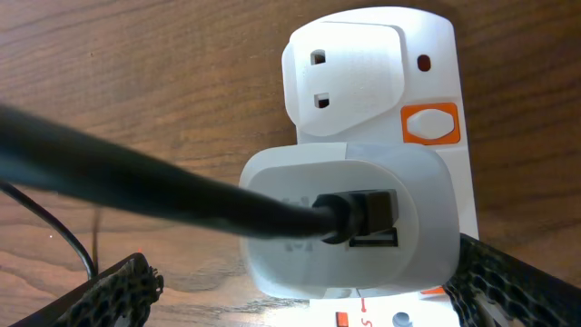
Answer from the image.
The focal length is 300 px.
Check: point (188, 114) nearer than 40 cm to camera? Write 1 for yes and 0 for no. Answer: 1
